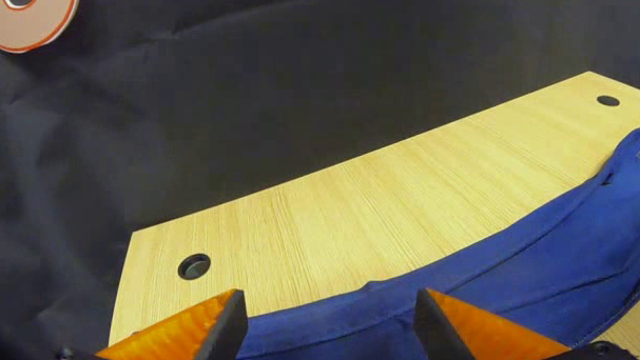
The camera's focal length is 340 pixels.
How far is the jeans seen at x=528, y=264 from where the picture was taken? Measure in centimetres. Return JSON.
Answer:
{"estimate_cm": 28.1}
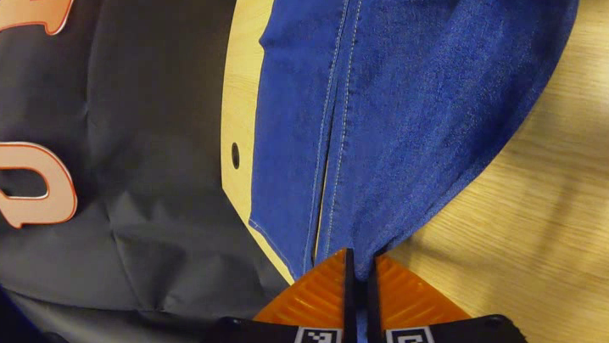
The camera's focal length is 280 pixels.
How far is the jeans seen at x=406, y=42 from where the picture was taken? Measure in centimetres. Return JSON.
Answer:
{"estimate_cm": 12.7}
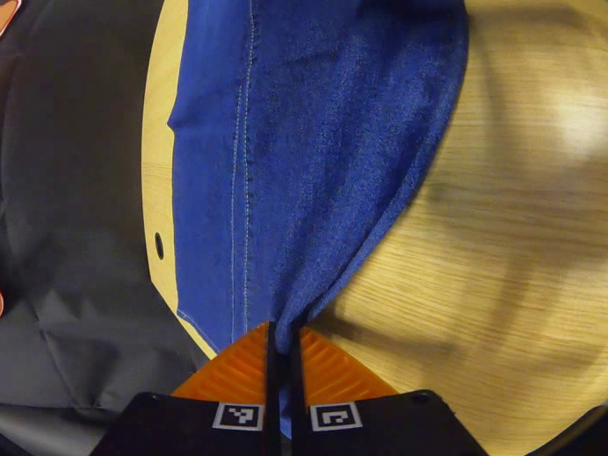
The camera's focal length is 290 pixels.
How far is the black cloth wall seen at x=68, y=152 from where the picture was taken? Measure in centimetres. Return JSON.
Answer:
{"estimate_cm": 42.2}
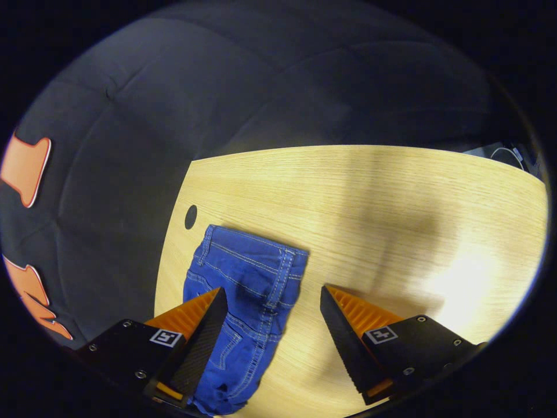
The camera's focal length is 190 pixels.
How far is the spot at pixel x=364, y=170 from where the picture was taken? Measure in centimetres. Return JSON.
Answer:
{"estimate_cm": 15.4}
